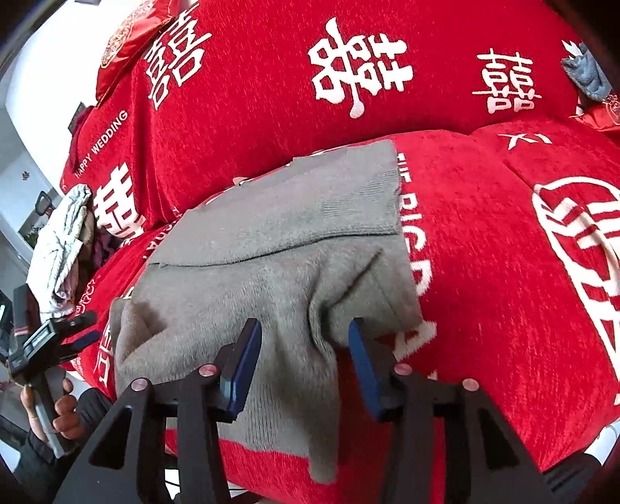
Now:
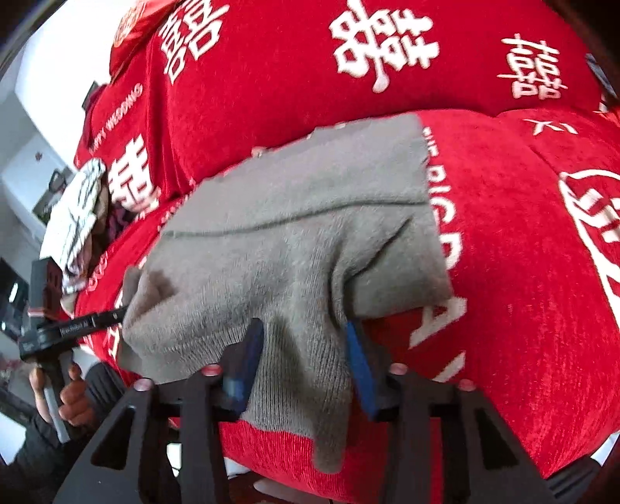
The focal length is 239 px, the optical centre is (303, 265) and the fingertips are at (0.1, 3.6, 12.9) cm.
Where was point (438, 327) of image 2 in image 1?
[410, 350]
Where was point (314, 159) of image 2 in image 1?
[292, 190]
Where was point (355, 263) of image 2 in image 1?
[329, 297]
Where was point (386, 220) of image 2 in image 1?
[358, 254]
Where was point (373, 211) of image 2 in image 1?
[346, 245]
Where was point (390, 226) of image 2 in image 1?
[361, 261]
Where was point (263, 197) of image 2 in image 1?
[245, 228]
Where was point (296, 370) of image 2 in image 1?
[283, 396]
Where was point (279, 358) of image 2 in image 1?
[265, 385]
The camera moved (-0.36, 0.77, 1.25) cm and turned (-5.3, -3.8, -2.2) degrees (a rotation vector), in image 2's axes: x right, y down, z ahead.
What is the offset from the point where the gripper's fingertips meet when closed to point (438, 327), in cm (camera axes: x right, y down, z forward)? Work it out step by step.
In image 1: (410, 350)
Lens distortion: too large to triangulate
Depth ≈ 11.7 cm
Right of the camera ≈ 7.6 cm
Down from the camera ≈ 3.6 cm
From the fingertips = (right, down, depth) - fingertips = (7.6, 3.6, 11.7) - (0.1, 3.6, 12.9) = (7.5, 0.0, -1.2) cm
If I closed now, would that point be between the fingertips? no
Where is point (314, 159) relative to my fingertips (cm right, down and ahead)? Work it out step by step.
In image 1: (292, 190)
Lens distortion: small
Without the rotation = (292, 190) rotated by (5.3, 3.8, 2.2) degrees = (311, 165)
Shift in y = 165 - 159 = 6 px, too small to triangulate
Depth ≈ 26.7 cm
Right of the camera ≈ 1.3 cm
Down from the camera ≈ -12.7 cm
From the fingertips = (right, down, depth) - fingertips = (1.3, -12.7, 26.7) - (0.1, 3.6, 12.9) = (1.2, -16.3, 13.8) cm
If I closed now, would that point be between the fingertips? no
